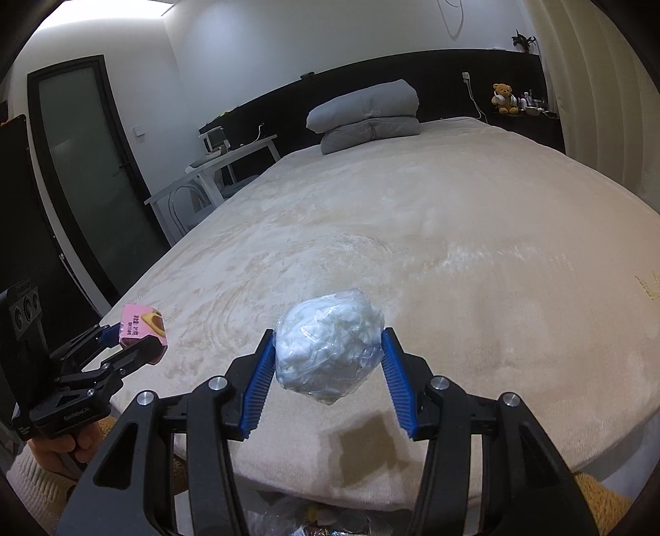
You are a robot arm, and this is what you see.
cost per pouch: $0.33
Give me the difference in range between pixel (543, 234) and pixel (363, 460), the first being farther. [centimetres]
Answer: 10.2 centimetres
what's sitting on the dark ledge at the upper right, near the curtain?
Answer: that's a little teddy bear.
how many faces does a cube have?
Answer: a cube has six faces.
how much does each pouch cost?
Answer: each pouch costs $0.33.
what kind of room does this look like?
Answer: it looks like a bedroom with a big bed in the middle.
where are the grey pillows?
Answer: they're stacked one on top of the other at the head of the bed, against the dark headboard.
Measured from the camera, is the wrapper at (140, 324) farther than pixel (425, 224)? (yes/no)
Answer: No
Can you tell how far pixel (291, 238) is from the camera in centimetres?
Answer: 51.2 centimetres
